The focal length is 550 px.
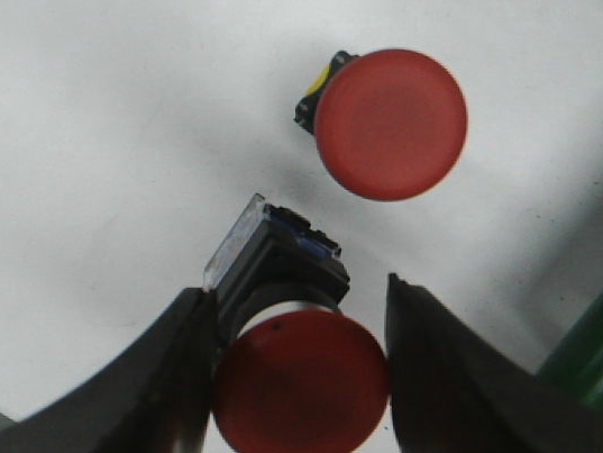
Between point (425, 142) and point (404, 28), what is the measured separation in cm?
8.5

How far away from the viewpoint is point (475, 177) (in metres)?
0.217

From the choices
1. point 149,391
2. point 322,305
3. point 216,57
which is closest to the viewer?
point 149,391

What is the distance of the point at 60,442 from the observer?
0.213 ft

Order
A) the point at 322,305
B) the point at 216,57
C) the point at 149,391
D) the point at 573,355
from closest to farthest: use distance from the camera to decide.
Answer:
the point at 149,391
the point at 322,305
the point at 573,355
the point at 216,57

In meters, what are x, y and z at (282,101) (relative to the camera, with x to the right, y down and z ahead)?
(-0.007, -0.047, 0.207)

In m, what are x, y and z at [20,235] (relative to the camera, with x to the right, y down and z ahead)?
(-0.109, 0.003, 0.216)

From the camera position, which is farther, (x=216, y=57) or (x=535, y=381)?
(x=216, y=57)

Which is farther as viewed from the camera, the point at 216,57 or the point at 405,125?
the point at 216,57

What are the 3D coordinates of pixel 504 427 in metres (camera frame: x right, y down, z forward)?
(0.025, 0.025, 0.070)

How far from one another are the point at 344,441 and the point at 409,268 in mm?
113

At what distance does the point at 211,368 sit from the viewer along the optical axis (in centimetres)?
12.2

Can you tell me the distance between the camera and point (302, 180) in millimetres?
215

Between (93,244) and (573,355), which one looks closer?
(573,355)

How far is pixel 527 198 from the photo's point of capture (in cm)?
22.0

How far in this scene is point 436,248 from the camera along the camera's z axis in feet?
0.735

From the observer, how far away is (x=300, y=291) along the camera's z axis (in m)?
0.141

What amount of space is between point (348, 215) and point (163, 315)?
123 millimetres

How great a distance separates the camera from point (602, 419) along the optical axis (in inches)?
2.85

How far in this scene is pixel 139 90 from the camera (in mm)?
204

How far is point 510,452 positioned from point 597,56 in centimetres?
18.9

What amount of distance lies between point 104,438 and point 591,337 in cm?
14.8

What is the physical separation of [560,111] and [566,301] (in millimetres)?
78
